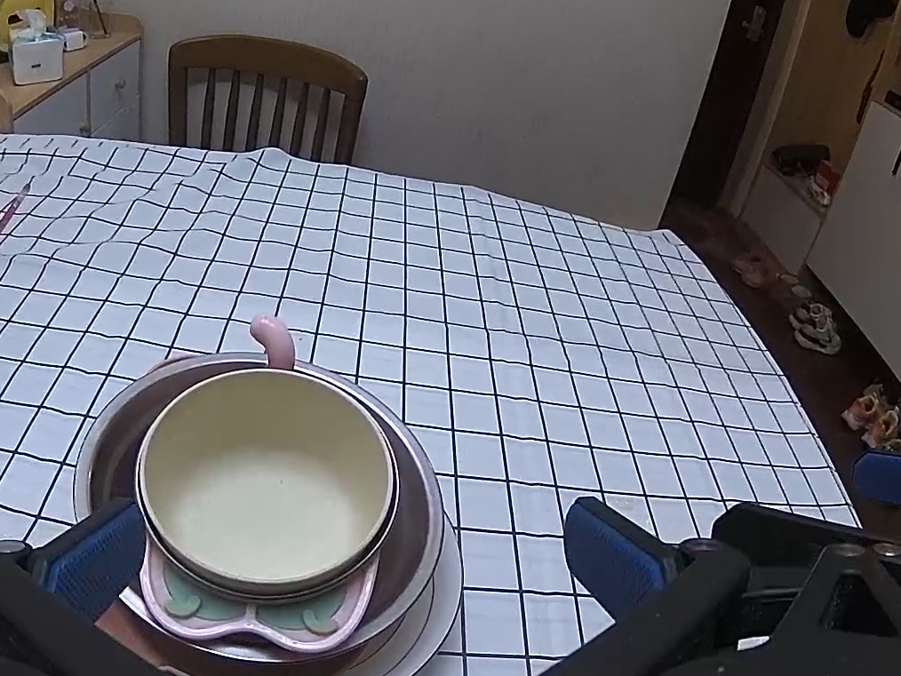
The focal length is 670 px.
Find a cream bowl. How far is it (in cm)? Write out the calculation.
Pixel: (267, 476)
Opposite edges: (136, 482), (394, 482)
Size in the image = 394 - 136 = 258 px
Physical size ≈ 11.4 cm
Depth = focal length · physical size / size in the image = 670 · 11.4 / 258 = 29.6 cm
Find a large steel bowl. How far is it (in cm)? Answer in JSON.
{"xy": [410, 549], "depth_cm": 31.2}
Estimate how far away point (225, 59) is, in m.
1.321
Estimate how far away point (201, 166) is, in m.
0.811
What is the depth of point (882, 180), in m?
1.891
